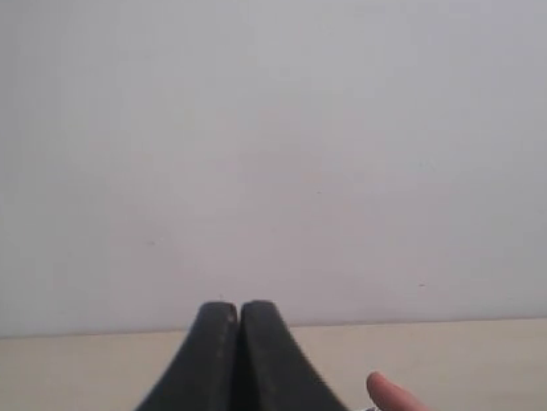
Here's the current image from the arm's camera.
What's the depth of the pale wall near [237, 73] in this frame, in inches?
27.2 inches from the camera.

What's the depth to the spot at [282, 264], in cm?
The camera is 77.0 centimetres from the spot at [282, 264].

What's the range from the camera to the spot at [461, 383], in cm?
Looks like 63.7 centimetres.

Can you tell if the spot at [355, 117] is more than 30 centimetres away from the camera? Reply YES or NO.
YES

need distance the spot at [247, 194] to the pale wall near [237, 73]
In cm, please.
It's about 13.9 centimetres.

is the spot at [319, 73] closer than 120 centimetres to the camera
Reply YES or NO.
YES

